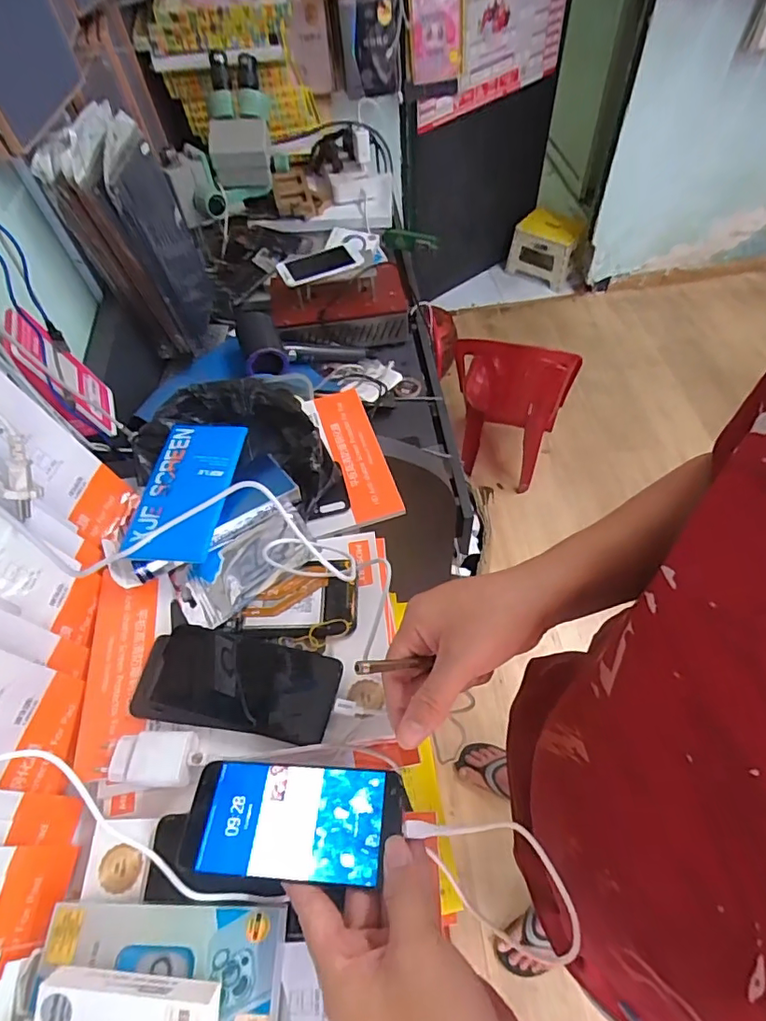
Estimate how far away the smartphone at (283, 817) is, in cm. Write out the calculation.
Edges: (189, 814), (401, 833)
Physical size across the line of sight ≈ 14.7 cm
Apparent size = √((401 − 189)² + (833 − 814)²) = 213 px
Focal length ≈ 520 px
Depth = focal length × physical size / apparent size = 520 × 14.7 / 213 = 35.9 cm
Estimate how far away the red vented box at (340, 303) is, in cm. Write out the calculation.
Edges: (273, 322), (409, 301)
Physical size across the line of sight ≈ 26.9 cm
Apparent size = √((409 − 273)² + (322 − 301)²) = 138 px
Depth = focal length × physical size / apparent size = 520 × 26.9 / 138 = 101.4 cm
